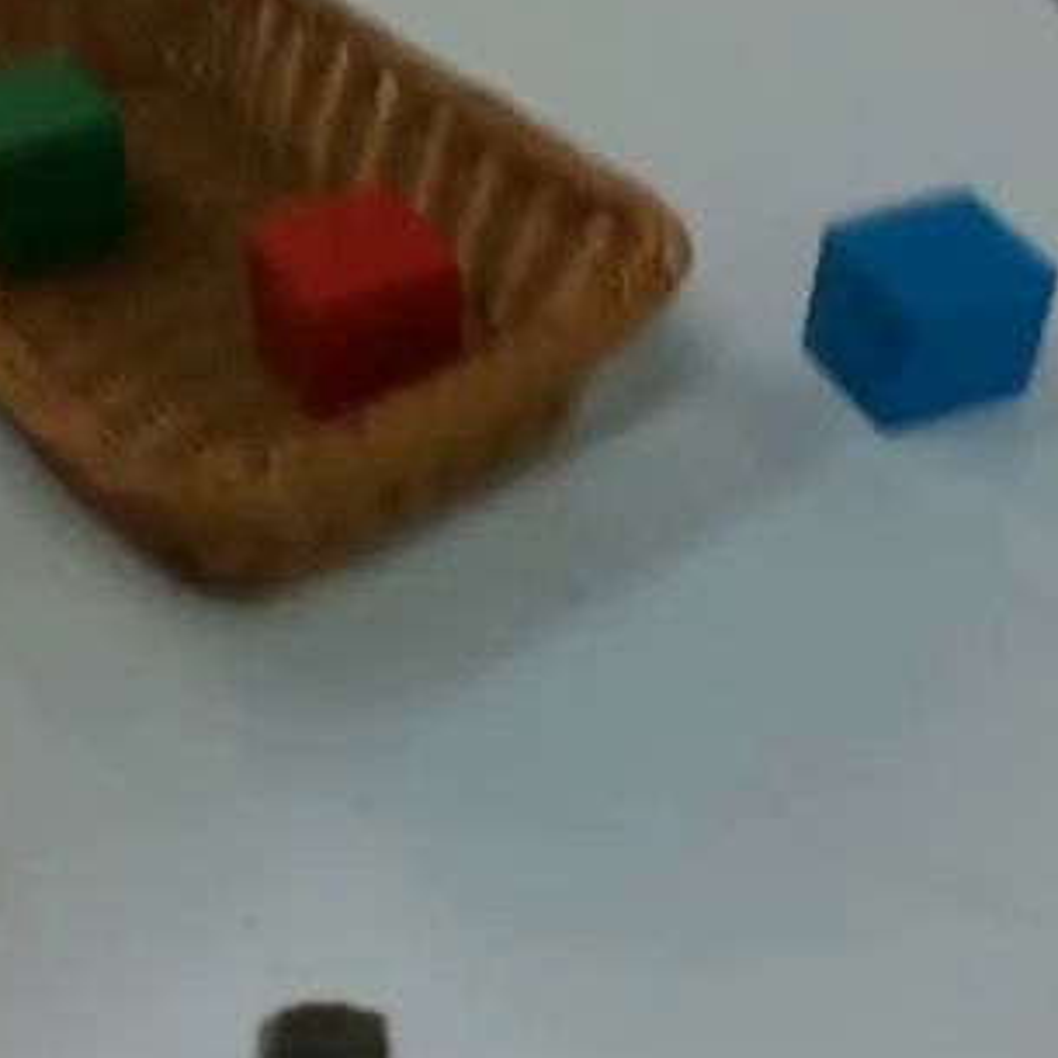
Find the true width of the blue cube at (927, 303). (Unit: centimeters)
Approximately 7.7 centimeters.
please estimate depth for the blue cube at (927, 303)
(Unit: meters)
Looks like 0.606 meters.
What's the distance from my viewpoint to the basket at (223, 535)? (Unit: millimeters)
562 millimeters or so.
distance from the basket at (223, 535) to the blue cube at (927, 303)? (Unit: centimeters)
Looks like 21.5 centimeters.
